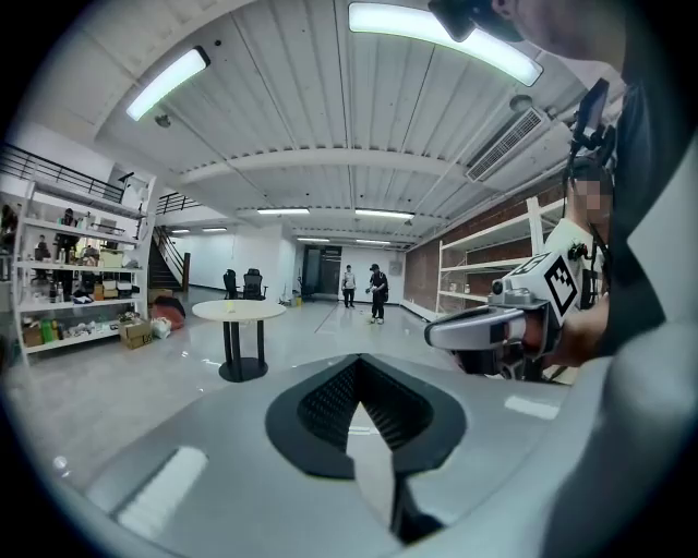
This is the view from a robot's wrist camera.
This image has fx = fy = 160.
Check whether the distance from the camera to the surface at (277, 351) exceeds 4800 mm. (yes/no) no
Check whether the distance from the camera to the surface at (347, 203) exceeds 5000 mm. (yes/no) no
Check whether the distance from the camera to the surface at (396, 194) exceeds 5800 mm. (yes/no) no
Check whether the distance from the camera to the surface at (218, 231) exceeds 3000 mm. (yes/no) yes
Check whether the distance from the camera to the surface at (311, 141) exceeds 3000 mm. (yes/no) no
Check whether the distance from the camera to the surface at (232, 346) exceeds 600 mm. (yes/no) yes
